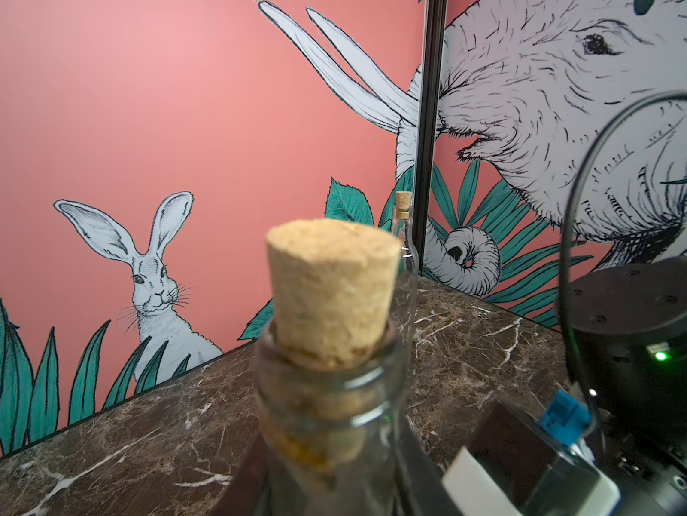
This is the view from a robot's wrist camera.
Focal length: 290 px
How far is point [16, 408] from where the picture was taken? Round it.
roughly 15 inches
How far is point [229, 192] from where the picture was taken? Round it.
roughly 20 inches
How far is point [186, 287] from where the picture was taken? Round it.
roughly 19 inches
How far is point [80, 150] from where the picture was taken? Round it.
roughly 14 inches
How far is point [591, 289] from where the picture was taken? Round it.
roughly 7 inches
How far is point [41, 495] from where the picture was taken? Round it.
roughly 13 inches
